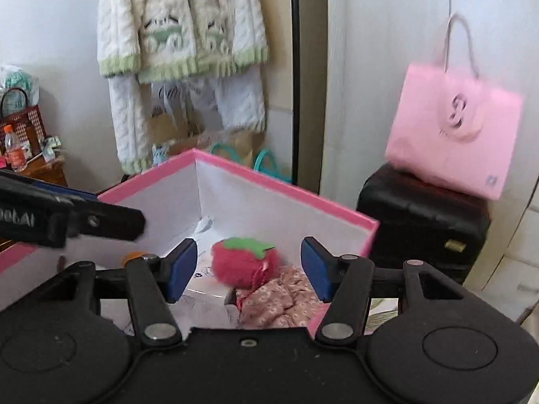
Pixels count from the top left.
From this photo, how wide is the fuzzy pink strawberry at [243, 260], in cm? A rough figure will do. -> 6 centimeters
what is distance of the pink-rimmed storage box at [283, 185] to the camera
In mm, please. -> 247 millimeters
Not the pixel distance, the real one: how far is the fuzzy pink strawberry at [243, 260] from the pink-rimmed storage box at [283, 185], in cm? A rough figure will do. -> 7 centimeters
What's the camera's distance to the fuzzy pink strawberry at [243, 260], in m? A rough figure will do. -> 0.24 meters
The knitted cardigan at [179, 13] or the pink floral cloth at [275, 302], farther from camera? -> the knitted cardigan
